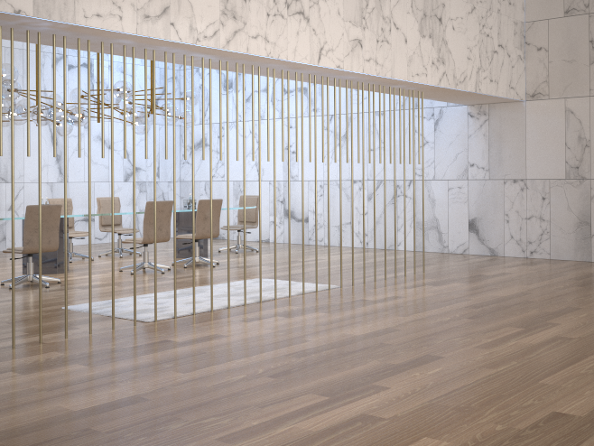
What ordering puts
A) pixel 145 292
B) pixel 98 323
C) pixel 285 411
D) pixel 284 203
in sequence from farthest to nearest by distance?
1. pixel 284 203
2. pixel 145 292
3. pixel 98 323
4. pixel 285 411

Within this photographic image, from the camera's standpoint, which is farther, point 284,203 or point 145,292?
point 284,203

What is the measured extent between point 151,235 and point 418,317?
4.67 m

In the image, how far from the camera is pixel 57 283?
389 inches

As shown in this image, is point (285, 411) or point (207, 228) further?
point (207, 228)

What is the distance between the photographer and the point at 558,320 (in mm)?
7299

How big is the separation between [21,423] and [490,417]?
2.48m

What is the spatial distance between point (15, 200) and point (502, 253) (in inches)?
343

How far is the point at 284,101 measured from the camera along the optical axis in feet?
52.1

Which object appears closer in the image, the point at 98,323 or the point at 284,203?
the point at 98,323

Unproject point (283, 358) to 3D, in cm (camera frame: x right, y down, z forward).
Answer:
(-10, 96, 576)

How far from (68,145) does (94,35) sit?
9303mm

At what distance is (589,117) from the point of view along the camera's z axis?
12.2m

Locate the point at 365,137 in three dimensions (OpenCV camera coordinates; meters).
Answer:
(1.25, -1.57, 14.75)

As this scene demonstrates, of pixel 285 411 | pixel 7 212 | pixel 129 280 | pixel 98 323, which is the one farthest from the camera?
pixel 7 212

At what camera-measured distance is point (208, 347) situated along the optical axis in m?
6.15

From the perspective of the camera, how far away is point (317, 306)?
8.10 meters

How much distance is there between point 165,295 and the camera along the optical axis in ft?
28.6

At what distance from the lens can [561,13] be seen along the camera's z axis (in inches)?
488

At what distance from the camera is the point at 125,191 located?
16648 mm

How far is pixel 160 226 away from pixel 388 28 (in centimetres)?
408

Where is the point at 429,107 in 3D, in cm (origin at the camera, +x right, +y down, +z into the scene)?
(229, -200, 1392)

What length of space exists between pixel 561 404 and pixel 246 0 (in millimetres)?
4778
